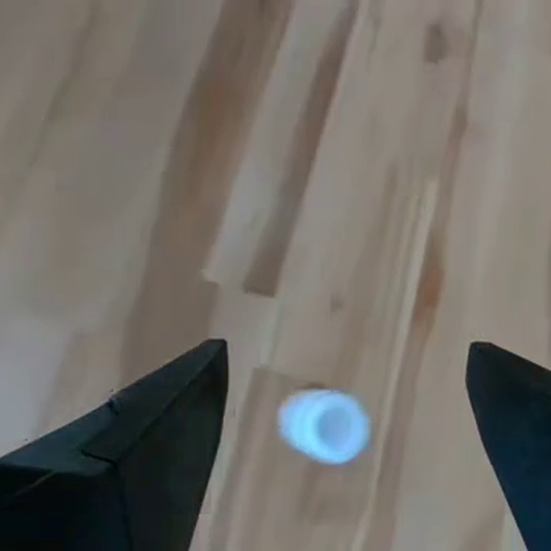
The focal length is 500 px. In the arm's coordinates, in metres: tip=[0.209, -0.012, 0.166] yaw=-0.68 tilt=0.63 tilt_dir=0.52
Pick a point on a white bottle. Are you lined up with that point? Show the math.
White bottle: pixel (322, 424)
Spot straight below the gripper: (249, 385)
Error right in the picture ≈ 0.030 m
Error up in the picture ≈ -0.021 m
Picture right, in the arm's axes = (cos(yaw), sin(yaw)) = (cos(-0.68), sin(-0.68)) = (0.778, -0.629)
Picture up, in the arm's axes = (-sin(yaw), cos(yaw)) = (0.629, 0.778)
Move = error right × picture right + error up × picture up = 0.030 × (0.778, -0.629) + (-0.021) × (0.629, 0.778) = (0.010, -0.035) m
New position = tip + move = (0.209, -0.012) + (0.010, -0.035) = (0.219, -0.047) m
Distance to move = √(0.010² + (-0.035)²) = 0.036 m
Lined up (within 0.02 m)? 0.036 ≥ 0.02, so no
